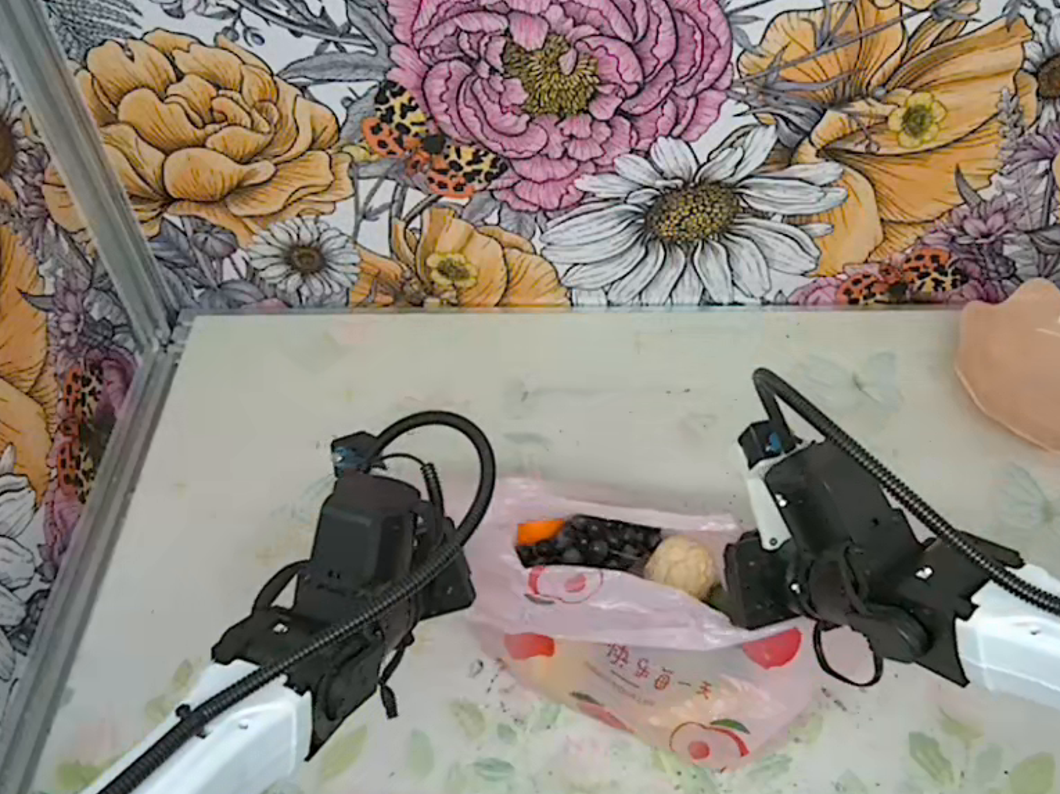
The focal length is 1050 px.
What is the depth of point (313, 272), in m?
1.24
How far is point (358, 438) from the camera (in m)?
0.78
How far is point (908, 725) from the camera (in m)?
0.92
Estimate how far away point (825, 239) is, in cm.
120.3
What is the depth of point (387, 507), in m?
0.66
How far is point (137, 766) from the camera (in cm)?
51.0
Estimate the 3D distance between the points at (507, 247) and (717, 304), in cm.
26.4
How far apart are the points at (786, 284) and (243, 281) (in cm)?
64.5
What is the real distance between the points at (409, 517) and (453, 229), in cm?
58.8
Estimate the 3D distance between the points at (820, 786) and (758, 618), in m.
0.21
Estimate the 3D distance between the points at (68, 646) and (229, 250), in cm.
46.9
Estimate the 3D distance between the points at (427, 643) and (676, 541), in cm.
25.4
